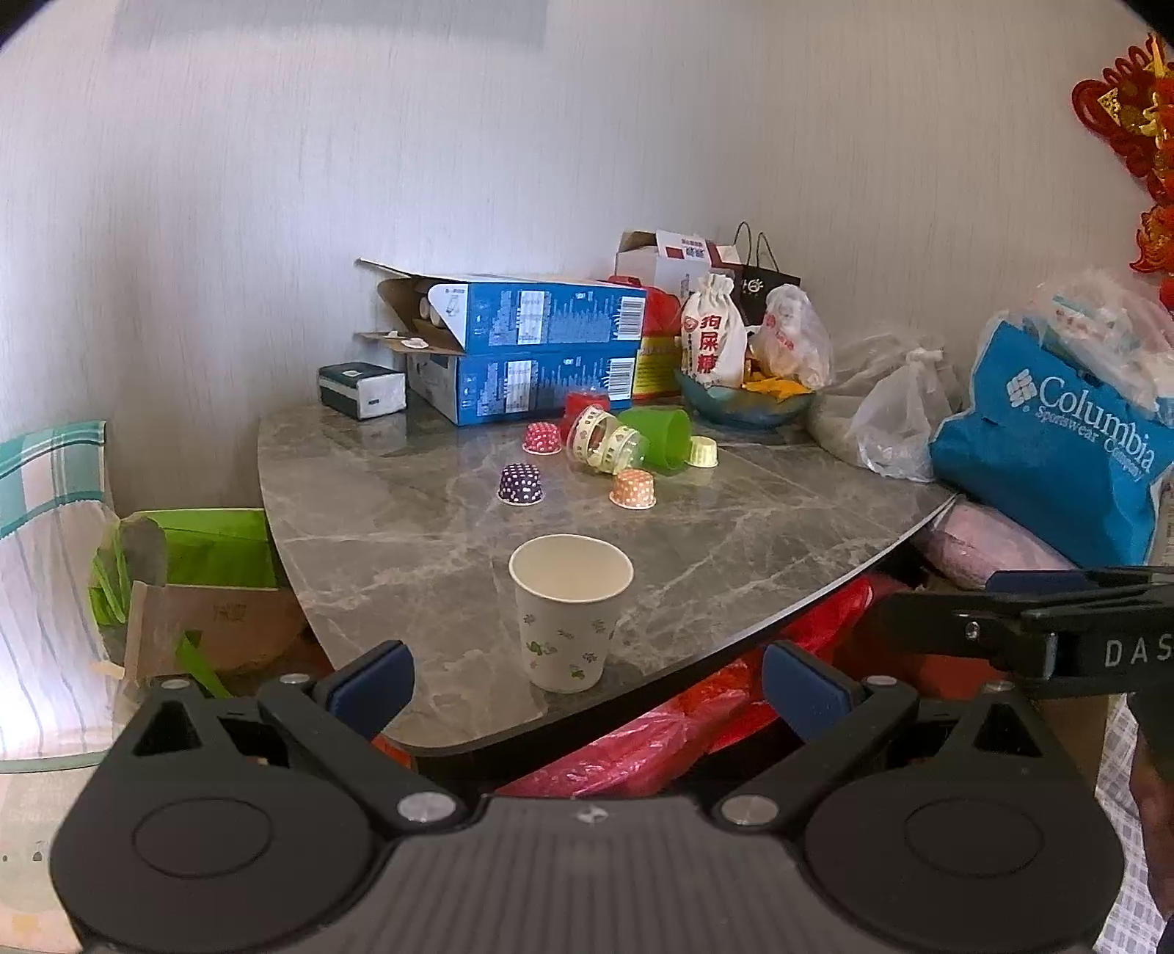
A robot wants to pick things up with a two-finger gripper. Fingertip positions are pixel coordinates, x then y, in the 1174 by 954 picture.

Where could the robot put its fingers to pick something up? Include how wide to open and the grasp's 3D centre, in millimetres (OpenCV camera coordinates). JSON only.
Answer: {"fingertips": [[493, 601], [642, 612]], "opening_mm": 90, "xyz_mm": [-12, 52, 326]}

